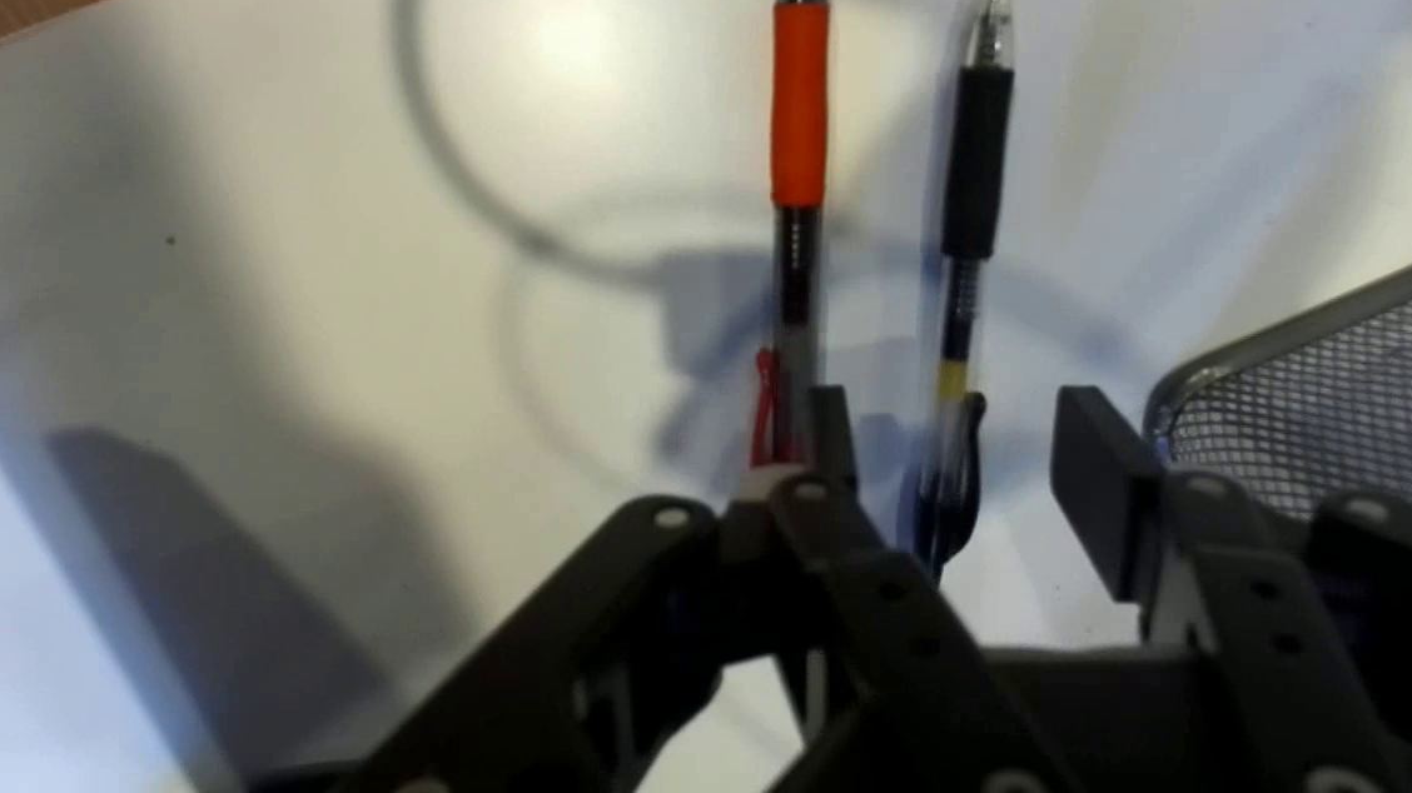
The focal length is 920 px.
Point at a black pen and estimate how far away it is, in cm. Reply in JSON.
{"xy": [949, 484], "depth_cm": 21.7}
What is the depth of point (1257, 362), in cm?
21.3
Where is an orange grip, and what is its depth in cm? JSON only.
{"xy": [799, 128], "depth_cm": 17.6}
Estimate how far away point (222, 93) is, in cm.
17.9
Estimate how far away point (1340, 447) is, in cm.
22.5
